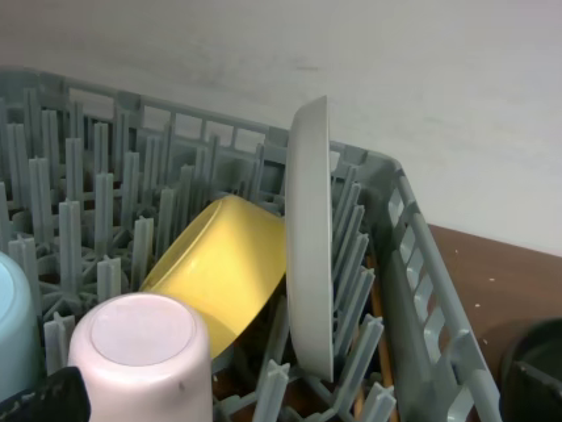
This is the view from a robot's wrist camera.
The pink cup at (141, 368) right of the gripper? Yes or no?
no
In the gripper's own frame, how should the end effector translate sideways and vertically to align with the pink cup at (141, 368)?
0.062 m left, then 0.050 m down
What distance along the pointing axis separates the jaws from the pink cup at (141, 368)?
0.059 m
